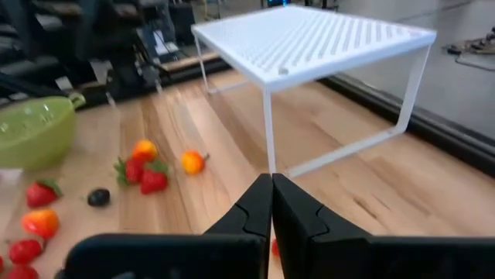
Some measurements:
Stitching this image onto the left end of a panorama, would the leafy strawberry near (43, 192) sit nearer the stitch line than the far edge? No.
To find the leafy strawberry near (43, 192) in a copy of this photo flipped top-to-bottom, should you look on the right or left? Left.
